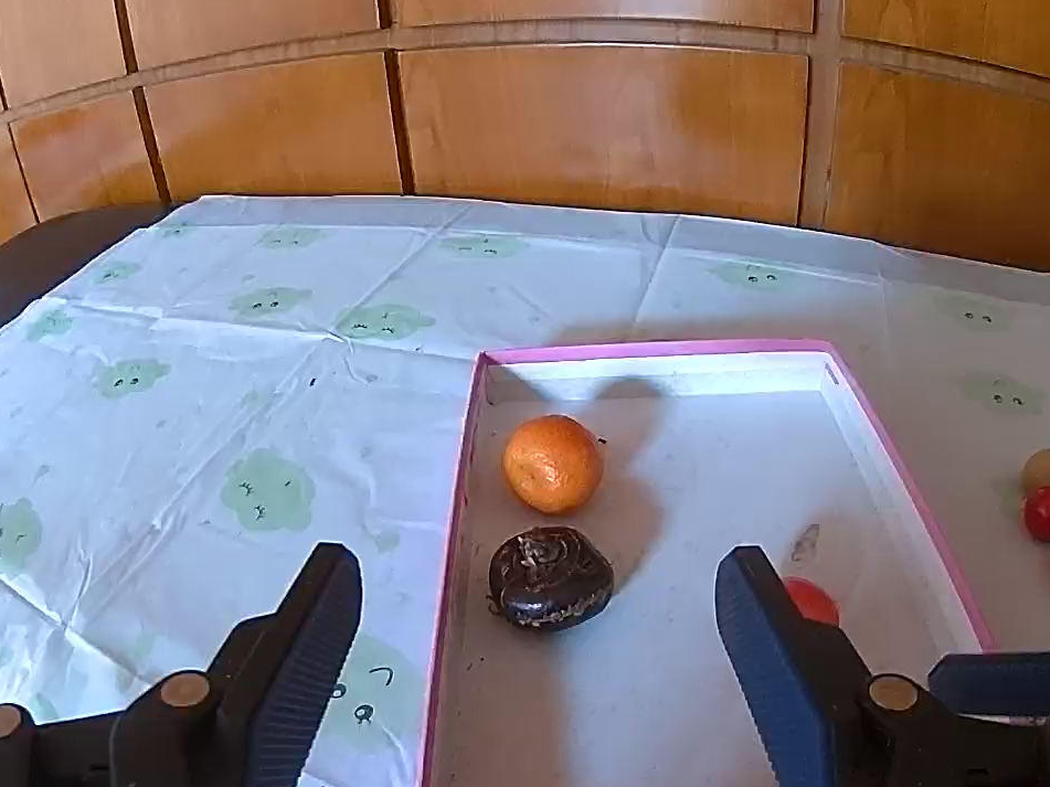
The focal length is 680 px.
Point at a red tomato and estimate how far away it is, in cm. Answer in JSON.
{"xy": [1047, 513], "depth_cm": 24.6}
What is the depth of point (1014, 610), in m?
0.224
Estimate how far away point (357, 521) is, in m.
0.295
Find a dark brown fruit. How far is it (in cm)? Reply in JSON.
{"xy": [550, 578], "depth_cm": 22.9}
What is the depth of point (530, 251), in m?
0.504
